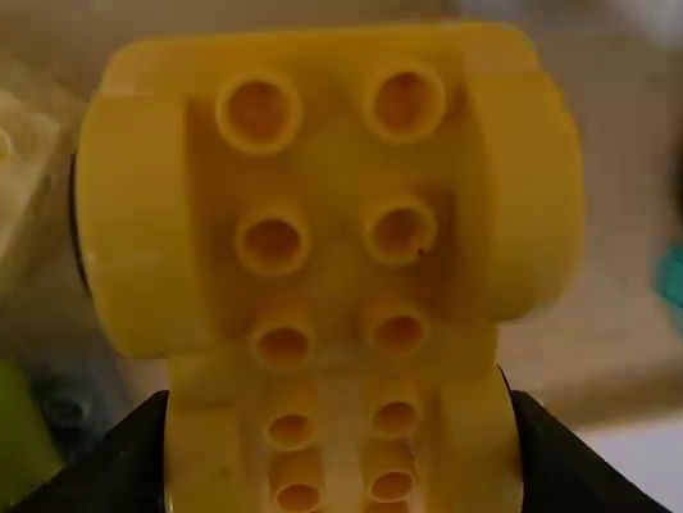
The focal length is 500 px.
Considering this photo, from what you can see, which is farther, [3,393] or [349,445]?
[3,393]

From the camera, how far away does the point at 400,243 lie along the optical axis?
6.7 cm

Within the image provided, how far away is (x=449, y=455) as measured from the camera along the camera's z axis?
0.076 m

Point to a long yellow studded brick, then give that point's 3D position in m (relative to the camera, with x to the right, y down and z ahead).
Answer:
(331, 173), at (-0.001, -0.011, 0.064)

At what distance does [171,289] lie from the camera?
0.058 metres

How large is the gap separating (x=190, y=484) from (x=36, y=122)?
63mm

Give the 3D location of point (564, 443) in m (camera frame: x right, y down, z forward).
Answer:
(0.033, 0.027, 0.074)

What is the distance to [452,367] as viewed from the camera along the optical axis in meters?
0.080

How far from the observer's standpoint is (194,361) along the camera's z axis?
0.241ft

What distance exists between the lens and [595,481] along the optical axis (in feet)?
0.213

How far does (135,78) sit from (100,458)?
51 millimetres

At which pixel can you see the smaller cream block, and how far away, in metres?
(16, 198), 0.085 metres

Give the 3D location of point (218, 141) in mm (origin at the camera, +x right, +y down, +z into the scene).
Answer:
(-15, -14, 60)

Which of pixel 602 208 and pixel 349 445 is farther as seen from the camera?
pixel 602 208

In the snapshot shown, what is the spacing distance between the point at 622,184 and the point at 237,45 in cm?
9.5

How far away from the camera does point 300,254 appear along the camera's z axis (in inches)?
2.51

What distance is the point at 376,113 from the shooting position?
0.060 meters

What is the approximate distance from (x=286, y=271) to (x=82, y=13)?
70 millimetres

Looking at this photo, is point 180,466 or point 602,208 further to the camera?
point 602,208
